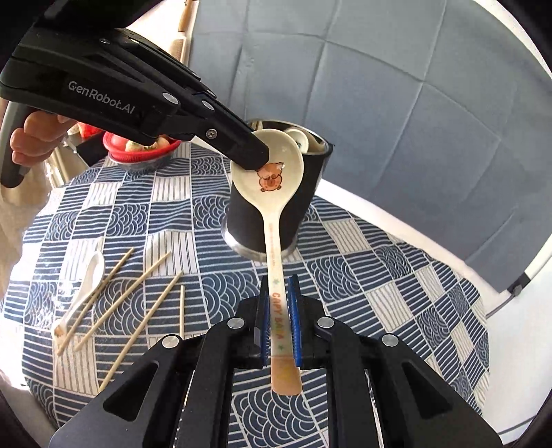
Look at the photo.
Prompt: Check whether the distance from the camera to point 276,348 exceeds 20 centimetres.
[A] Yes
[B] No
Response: B

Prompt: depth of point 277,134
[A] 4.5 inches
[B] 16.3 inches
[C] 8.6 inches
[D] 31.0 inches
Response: A

